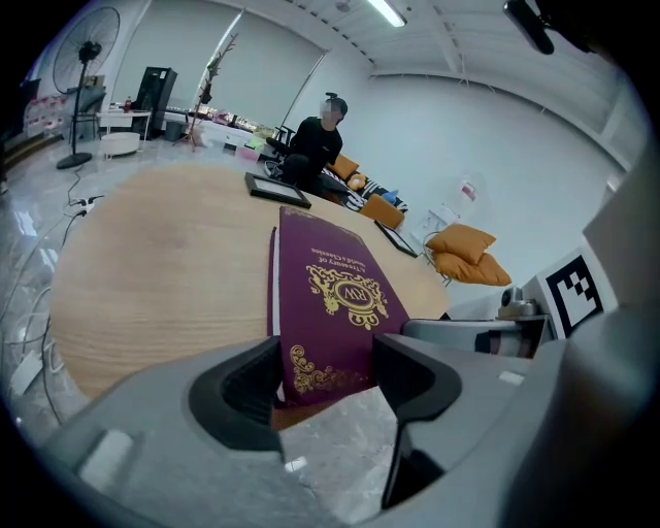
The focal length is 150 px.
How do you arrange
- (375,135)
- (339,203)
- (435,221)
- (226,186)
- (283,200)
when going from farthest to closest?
1. (375,135)
2. (339,203)
3. (435,221)
4. (283,200)
5. (226,186)

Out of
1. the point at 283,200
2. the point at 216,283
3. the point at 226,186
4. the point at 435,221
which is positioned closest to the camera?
the point at 216,283

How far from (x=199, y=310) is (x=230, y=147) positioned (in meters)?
3.319

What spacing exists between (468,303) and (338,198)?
175.2 cm

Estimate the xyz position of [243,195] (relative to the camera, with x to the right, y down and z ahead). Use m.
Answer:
(-0.168, -0.138, 0.274)

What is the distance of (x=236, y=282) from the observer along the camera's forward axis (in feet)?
0.460

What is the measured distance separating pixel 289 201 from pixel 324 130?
1.373 metres

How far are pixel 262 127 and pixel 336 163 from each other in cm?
159.8

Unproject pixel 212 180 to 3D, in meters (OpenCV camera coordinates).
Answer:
(-0.238, -0.173, 0.256)

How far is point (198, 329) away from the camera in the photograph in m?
0.091

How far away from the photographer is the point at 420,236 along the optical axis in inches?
54.64

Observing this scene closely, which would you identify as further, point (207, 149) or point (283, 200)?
point (207, 149)

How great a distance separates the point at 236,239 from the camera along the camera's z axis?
0.181 meters

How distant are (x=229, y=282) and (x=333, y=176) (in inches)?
91.42

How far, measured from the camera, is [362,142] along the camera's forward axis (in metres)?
2.192

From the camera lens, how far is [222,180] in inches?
10.82

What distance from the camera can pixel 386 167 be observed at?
6.281 ft

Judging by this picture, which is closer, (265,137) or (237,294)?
(237,294)

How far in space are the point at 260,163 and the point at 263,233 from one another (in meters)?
2.772

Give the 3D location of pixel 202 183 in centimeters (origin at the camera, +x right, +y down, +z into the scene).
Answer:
(-24.3, -15.8, 23.3)

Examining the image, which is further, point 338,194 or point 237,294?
point 338,194

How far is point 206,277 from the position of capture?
4.89 inches

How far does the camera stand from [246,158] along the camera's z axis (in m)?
2.009
